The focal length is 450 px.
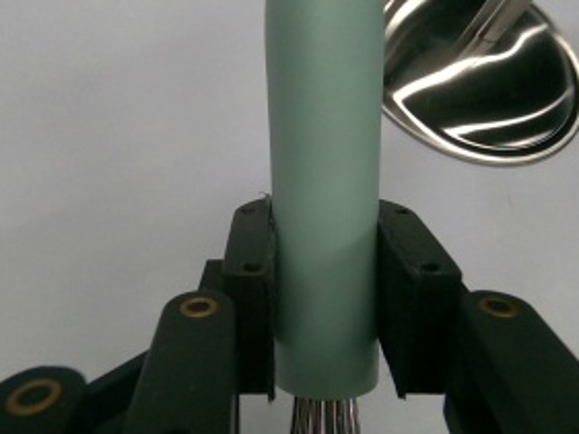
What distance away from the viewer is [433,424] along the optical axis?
0.177m

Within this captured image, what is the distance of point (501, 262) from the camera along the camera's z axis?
0.695ft

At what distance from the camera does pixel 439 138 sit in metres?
0.230

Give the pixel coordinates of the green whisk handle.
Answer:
(324, 171)

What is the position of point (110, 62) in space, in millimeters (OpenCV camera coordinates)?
(-87, -75, 212)

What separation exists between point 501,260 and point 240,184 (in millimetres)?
127

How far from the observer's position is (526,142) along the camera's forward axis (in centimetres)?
23.9

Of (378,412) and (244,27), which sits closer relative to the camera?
(378,412)

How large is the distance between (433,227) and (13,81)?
8.12 inches

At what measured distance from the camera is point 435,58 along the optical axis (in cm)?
24.6

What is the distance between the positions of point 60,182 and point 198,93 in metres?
0.076

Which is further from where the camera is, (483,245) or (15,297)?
(483,245)

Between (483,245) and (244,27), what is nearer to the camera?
(483,245)

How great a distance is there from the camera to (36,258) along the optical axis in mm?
171

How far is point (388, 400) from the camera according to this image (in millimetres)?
177

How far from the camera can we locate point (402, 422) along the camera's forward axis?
17.5 centimetres

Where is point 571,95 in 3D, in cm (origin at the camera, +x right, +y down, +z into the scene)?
(16.1, -7.0, 25.9)

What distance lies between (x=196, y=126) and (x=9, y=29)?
0.342ft
